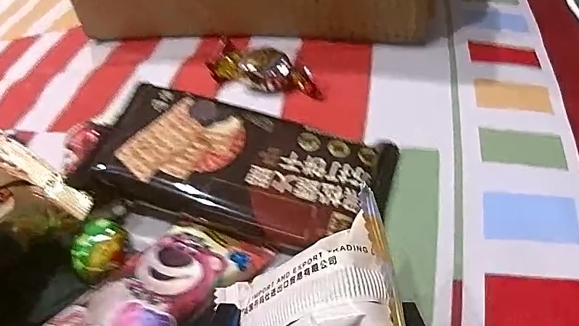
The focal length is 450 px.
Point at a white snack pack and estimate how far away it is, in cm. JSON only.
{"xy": [323, 315], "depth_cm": 9.6}
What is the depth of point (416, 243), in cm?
16.3
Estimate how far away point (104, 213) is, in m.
0.16
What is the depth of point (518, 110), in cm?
19.9
